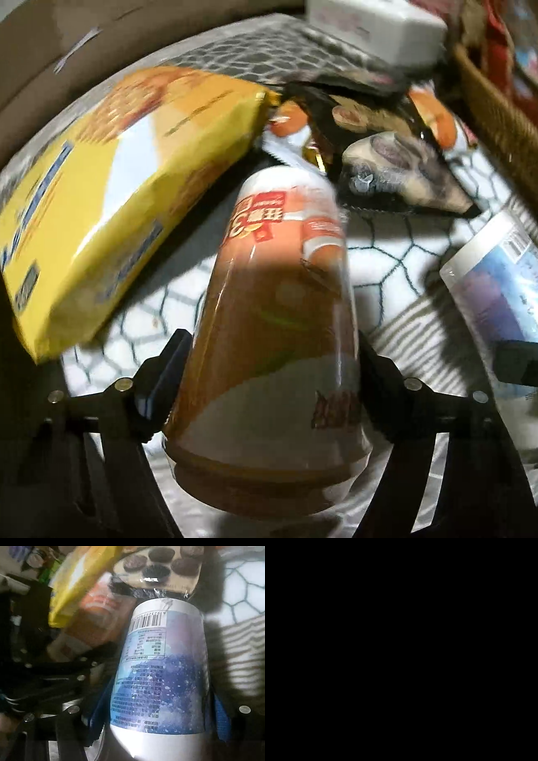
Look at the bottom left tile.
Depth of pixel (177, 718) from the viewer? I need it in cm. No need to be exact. 7 cm
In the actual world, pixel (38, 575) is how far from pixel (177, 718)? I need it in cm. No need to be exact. 227 cm
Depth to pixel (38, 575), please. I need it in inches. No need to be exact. 67 in
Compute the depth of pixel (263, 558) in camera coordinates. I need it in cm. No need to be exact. 10 cm
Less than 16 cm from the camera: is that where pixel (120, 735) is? yes
